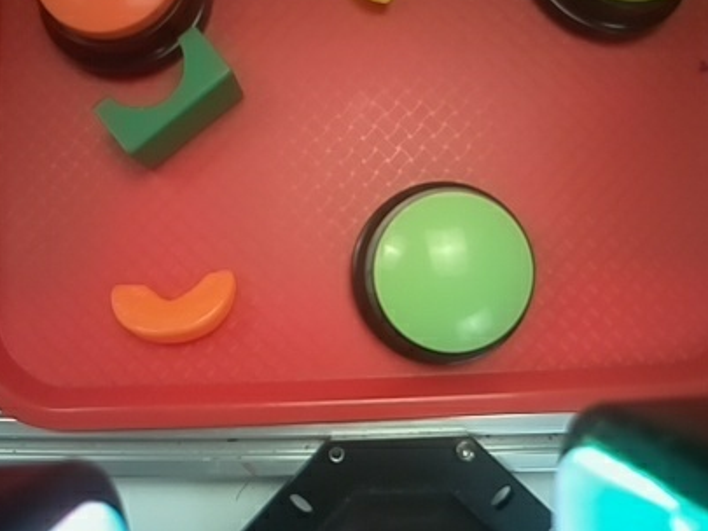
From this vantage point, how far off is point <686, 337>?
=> 11.2 inches
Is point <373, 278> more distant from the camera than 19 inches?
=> no
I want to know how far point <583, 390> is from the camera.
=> 10.6 inches
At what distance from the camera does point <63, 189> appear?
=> 11.2 inches
